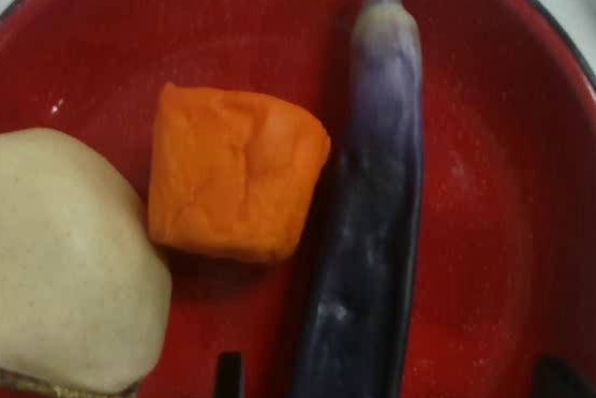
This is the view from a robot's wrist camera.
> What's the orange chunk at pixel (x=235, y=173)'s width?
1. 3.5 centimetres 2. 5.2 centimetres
2
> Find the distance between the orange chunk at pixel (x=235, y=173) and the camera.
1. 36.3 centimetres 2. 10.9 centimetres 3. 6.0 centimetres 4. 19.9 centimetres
4
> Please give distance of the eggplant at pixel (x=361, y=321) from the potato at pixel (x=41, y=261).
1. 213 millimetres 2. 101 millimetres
2
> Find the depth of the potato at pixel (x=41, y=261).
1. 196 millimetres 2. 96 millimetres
1
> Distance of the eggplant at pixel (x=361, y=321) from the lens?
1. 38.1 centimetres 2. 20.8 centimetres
2
